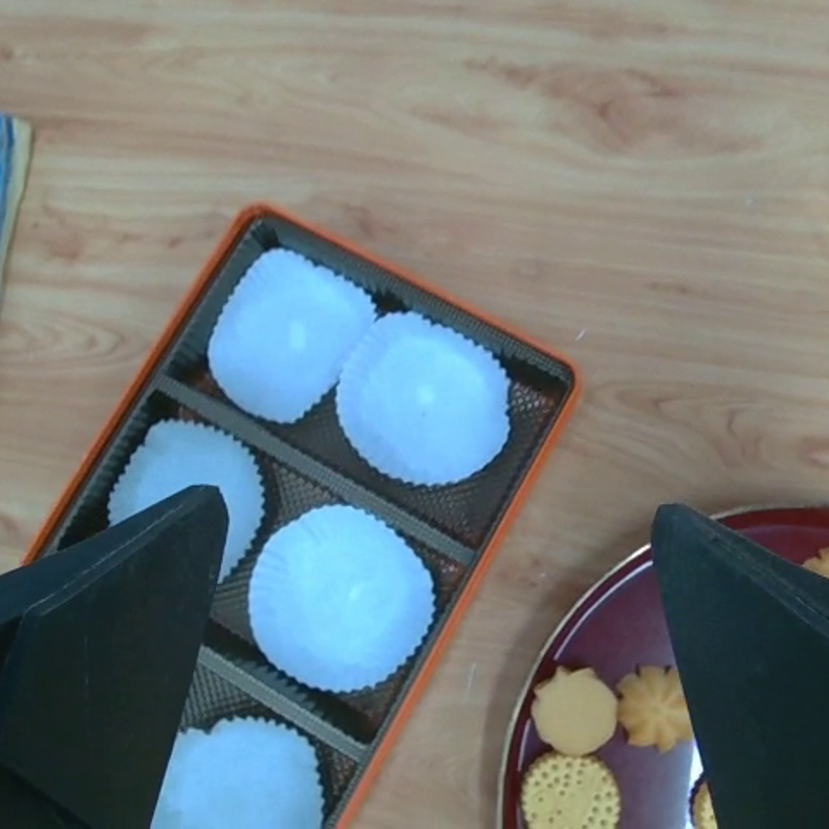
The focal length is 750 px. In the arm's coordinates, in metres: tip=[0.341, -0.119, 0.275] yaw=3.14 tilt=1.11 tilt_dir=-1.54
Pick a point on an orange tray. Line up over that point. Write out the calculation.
Orange tray: at (453, 518)
Spot straight below the gripper: (463, 564)
Offset right in the picture: about -0.007 m
Offset up in the picture: about 0.025 m
Picture right, in the arm's axes = (cos(yaw), sin(yaw)) = (cos(3.14), sin(3.14)) = (-1.000, 0.002)
Picture up, in the arm's axes = (-sin(yaw), cos(yaw)) = (-0.002, -1.000)
Move = offset right * picture right + offset up * picture up = -0.007 * (-1.000, 0.002) + 0.025 * (-0.002, -1.000) = (0.007, -0.025) m
Goal = tip + move = (0.341, -0.119) + (0.007, -0.025) = (0.348, -0.144) m
Length of the move = sqrt(0.007^2 + (-0.025)^2) = 0.026 m
Lined up before the move (within 0.02 m)? 0.026 >= 0.02, so no
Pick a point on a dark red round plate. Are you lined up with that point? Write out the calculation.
Dark red round plate: at (610, 638)
Spot straight below the gripper: (463, 564)
Offset right in the picture: about 0.075 m
Offset up in the picture: about -0.034 m
Picture right, in the arm's axes = (cos(yaw), sin(yaw)) = (cos(3.14), sin(3.14)) = (-1.000, 0.002)
Picture up, in the arm's axes = (-sin(yaw), cos(yaw)) = (-0.002, -1.000)
Move = offset right * picture right + offset up * picture up = 0.075 * (-1.000, 0.002) + (-0.034) * (-0.002, -1.000) = (-0.075, 0.034) m
Goal = tip + move = (0.341, -0.119) + (-0.075, 0.034) = (0.266, -0.085) m
Length of the move = sqrt((-0.075)^2 + 0.034^2) = 0.082 m
Lined up (within 0.02 m)? 0.082 >= 0.02, so no
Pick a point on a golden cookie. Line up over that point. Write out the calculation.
Golden cookie: at (574, 707)
Spot straight below the gripper: (463, 564)
Offset right in the picture: about 0.055 m
Offset up in the picture: about -0.067 m
Picture right, in the arm's axes = (cos(yaw), sin(yaw)) = (cos(3.14), sin(3.14)) = (-1.000, 0.002)
Picture up, in the arm's axes = (-sin(yaw), cos(yaw)) = (-0.002, -1.000)
Move = offset right * picture right + offset up * picture up = 0.055 * (-1.000, 0.002) + (-0.067) * (-0.002, -1.000) = (-0.055, 0.067) m
Goal = tip + move = (0.341, -0.119) + (-0.055, 0.067) = (0.286, -0.052) m
Length of the move = sqrt((-0.055)^2 + 0.067^2) = 0.087 m
Lined up before the move (within 0.02 m)? 0.087 >= 0.02, so no
